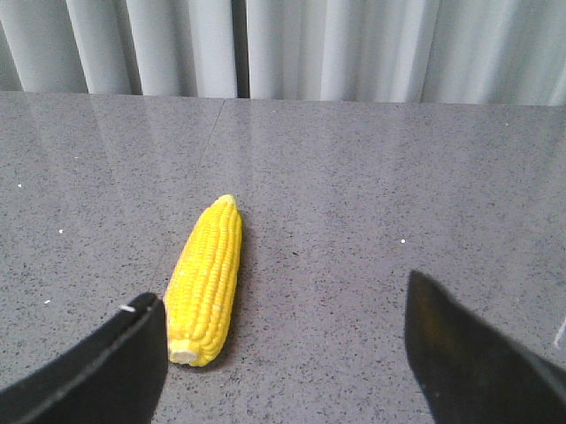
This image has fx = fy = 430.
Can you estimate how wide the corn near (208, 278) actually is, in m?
0.049 m wide.
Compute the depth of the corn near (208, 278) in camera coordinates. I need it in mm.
It's 320 mm away.
